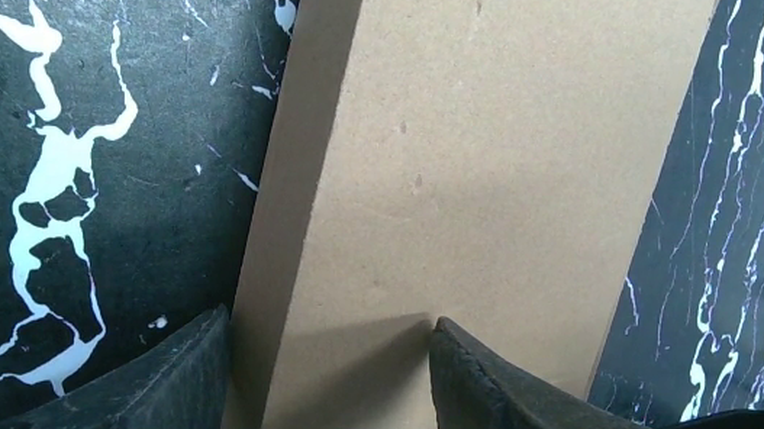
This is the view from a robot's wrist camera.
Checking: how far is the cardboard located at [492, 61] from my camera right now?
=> 135 millimetres
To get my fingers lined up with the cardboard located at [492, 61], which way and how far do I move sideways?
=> 39 millimetres right
